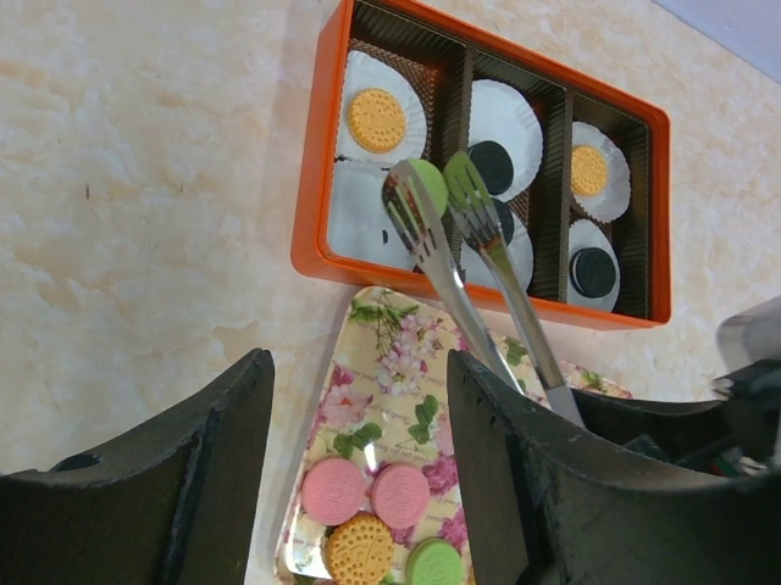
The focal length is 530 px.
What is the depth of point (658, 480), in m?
0.059
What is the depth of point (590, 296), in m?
0.474
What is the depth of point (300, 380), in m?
0.366
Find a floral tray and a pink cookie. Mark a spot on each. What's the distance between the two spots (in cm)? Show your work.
Floral tray: at (381, 425), depth: about 38.2 cm
Pink cookie: at (333, 482), depth: about 35.7 cm
Difference across the image: about 4.6 cm
Depth difference = 38.2 - 35.7 = 2.5 cm
Total distance = sqrt(difference across the image^2 + depth difference^2) = sqrt(4.6^2 + 2.5^2) = 5.2 cm
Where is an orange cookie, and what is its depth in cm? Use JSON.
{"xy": [359, 549], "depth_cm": 35.5}
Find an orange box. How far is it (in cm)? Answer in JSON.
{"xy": [446, 54], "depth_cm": 41.7}
